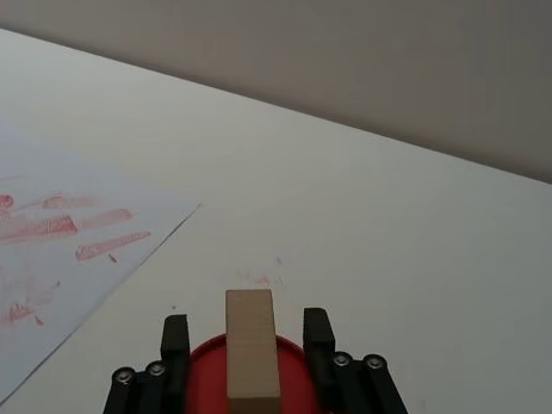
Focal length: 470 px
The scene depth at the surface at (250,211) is 293 mm.
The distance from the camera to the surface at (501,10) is 328 mm.
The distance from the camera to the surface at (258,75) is 415 mm.
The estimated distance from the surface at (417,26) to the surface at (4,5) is 422 mm.
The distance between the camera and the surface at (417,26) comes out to 350 mm.
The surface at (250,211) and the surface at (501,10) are 218 mm apart.
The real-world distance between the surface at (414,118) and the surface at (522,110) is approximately 76 mm.
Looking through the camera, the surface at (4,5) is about 476 mm away.
